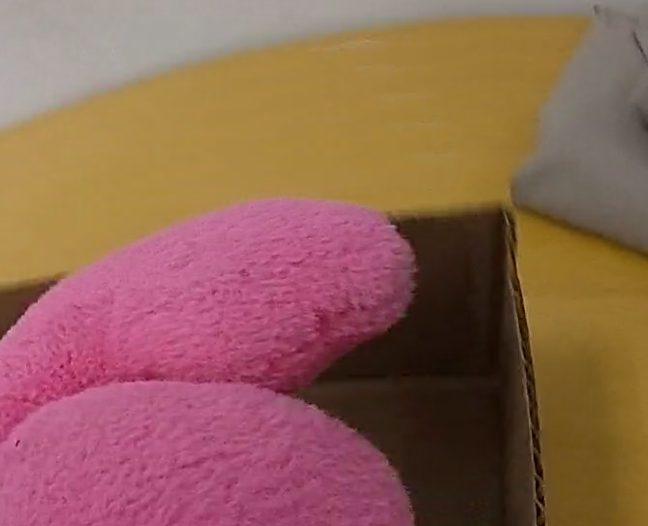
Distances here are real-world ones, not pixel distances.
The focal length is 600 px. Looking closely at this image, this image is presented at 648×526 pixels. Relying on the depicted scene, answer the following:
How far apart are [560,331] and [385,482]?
0.175m

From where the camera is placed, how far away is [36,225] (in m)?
0.423

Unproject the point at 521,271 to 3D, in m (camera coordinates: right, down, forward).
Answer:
(0.095, 0.000, 0.275)

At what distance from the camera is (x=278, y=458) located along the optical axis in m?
0.087

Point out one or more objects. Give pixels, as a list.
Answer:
- box [515,446]

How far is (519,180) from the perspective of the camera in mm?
290

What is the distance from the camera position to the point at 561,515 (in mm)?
185

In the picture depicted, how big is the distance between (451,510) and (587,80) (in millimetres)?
272

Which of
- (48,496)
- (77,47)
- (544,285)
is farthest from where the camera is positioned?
(77,47)

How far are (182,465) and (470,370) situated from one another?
166 mm

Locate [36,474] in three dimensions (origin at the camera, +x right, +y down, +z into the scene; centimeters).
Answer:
(-4.8, 3.4, 8.5)

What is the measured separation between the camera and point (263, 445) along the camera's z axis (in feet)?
0.290

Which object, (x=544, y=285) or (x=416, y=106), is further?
(x=416, y=106)

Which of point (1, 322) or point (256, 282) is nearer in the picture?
point (256, 282)

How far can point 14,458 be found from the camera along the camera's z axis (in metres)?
0.090

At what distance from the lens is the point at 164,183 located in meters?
0.411

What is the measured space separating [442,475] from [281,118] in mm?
309

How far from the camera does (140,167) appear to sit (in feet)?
1.446
